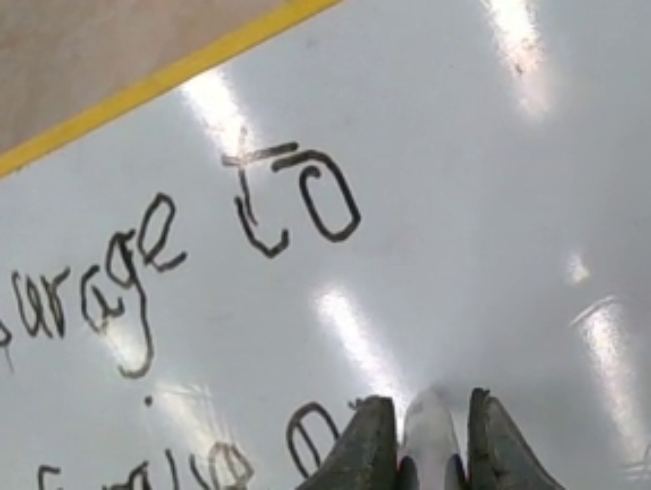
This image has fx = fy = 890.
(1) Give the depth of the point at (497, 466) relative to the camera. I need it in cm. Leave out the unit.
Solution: 11.0
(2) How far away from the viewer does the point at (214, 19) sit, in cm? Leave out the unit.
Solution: 58.9
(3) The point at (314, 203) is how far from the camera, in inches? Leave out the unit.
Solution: 9.3
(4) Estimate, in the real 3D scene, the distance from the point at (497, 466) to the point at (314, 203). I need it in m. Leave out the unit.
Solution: 0.134
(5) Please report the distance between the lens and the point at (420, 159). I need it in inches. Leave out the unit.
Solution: 8.6
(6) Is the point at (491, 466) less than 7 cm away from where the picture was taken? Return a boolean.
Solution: False
